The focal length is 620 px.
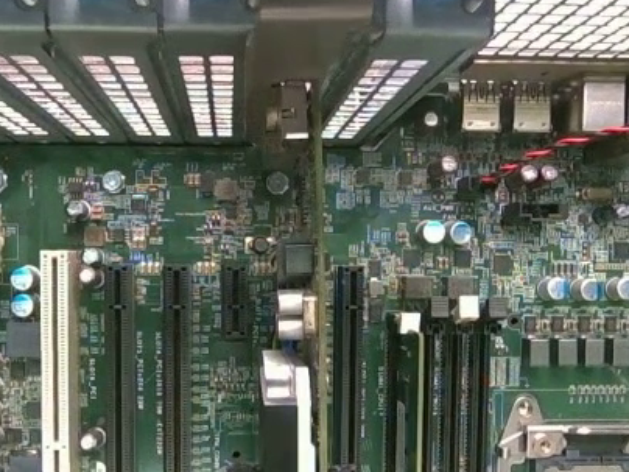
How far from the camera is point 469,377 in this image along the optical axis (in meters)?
0.229

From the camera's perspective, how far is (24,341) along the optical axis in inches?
8.14

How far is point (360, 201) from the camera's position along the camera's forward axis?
0.230 m

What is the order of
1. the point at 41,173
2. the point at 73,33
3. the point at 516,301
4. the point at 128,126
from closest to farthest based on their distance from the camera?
the point at 73,33, the point at 128,126, the point at 41,173, the point at 516,301

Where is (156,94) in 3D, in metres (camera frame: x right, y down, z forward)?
(-0.040, -0.036, 0.155)

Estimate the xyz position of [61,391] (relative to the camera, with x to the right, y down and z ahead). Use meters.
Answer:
(-0.088, 0.054, 0.202)

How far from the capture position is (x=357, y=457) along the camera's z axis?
22.1cm

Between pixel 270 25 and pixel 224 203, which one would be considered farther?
pixel 224 203

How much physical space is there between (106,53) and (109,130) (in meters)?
0.074

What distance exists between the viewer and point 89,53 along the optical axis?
4.88 inches

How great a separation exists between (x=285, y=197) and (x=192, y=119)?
0.179 feet

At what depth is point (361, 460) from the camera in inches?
8.84

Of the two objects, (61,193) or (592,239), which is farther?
(592,239)

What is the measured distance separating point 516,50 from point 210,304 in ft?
0.423

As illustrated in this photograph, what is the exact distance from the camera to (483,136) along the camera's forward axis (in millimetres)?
234

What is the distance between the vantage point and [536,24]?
174 millimetres

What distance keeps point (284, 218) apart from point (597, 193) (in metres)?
0.118

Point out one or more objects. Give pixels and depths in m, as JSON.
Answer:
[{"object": "motherboard", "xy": [179, 214], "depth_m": 0.221}, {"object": "gpu", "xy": [290, 415], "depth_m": 0.138}]
